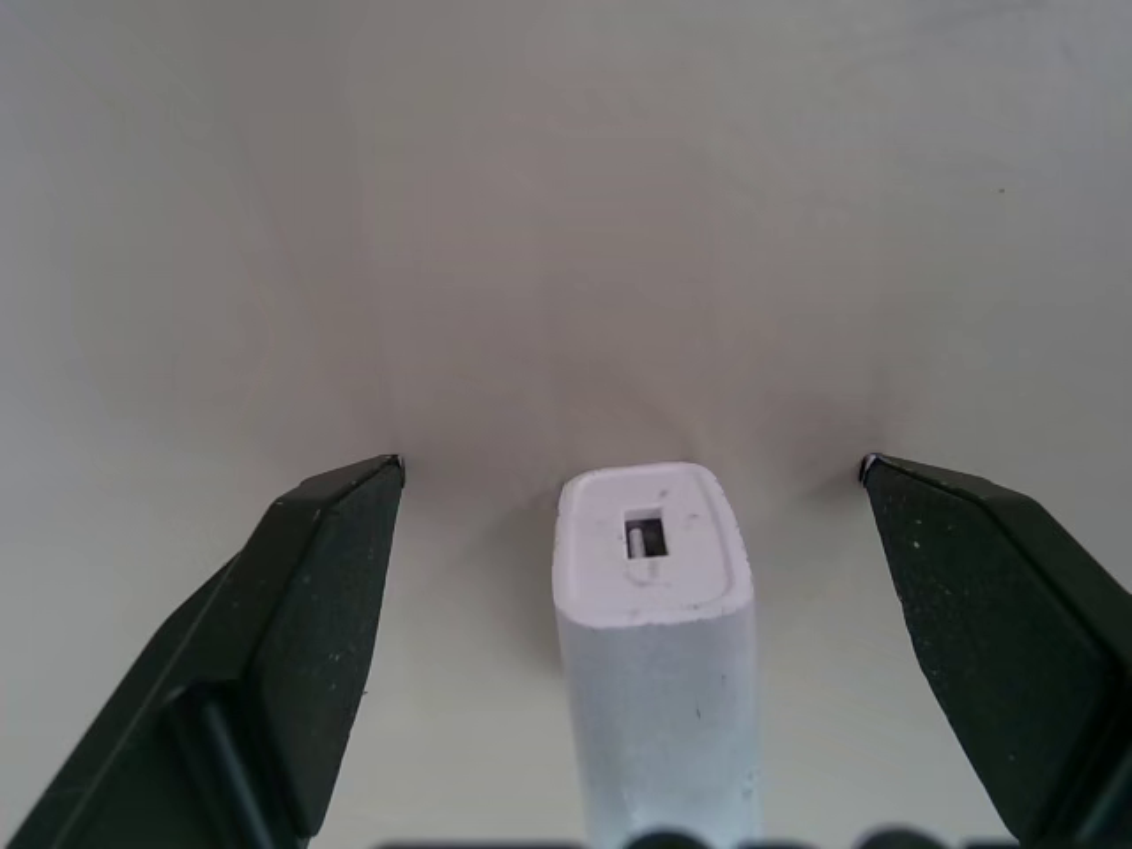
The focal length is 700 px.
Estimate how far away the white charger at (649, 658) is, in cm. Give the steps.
Physical size: about 2.3 cm
Opposite edges: (564, 664), (753, 651)
Apparent size = sqrt((753 - 564)^2 + (664 - 651)^2) = 189 px
Depth = focal length * physical size / apparent size = 700 * 2.3 / 189 = 8.5 cm
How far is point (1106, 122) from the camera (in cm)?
8.5
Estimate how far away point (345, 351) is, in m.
0.10
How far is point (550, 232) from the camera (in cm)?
9.1
